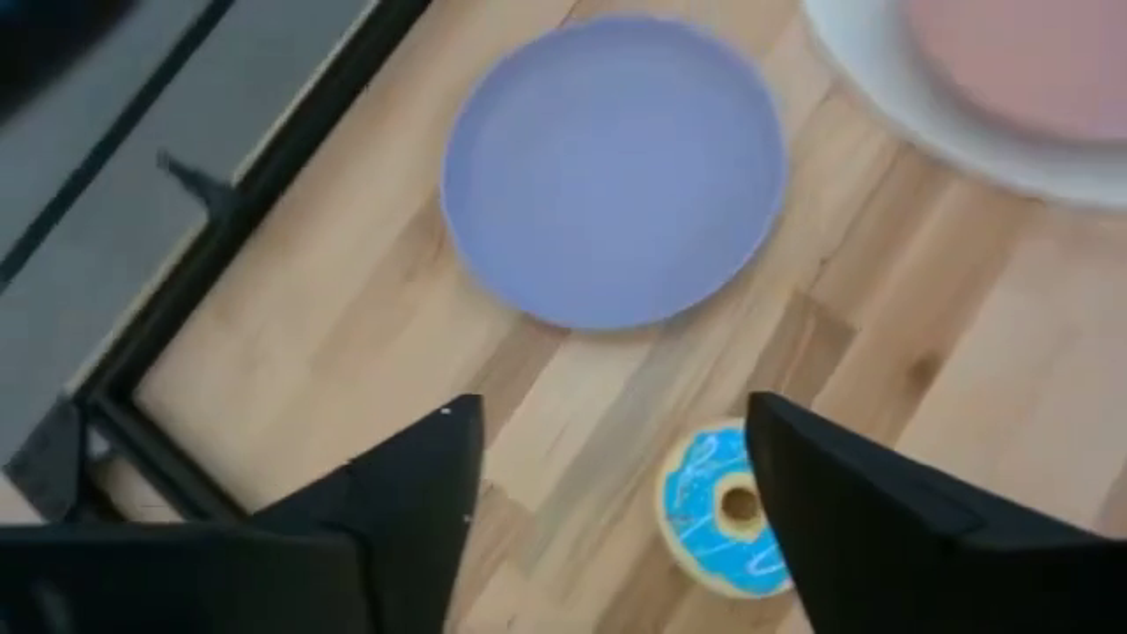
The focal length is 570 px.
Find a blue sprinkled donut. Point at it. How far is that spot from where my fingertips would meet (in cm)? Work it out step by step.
Where the fingertips would meet: pixel (620, 426), depth ≈ 11.0 cm
Blue sprinkled donut: pixel (717, 534), depth ≈ 26.9 cm
Forward = object depth - fingertip depth = 26.9 - 11.0 = 15.9 cm
Right of the fingertips ≈ 6.1 cm
Down from the fingertips ≈ 7.9 cm
Straight-line distance = √(forward² + right² + down²) = √(15.9² + 6.1² + 7.9²) = 18.8 cm
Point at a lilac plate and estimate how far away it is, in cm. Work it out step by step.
Position in the image: (617, 166)
Opposite edges: (445, 215), (780, 132)
Apparent size = √((780 - 445)² + (215 - 132)²) = 345 px
Real size ≈ 19.5 cm
Depth = focal length × real size / apparent size = 570 × 19.5 / 345 = 32.2 cm
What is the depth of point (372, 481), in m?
0.070
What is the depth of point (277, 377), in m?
0.357
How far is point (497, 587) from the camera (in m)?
0.307
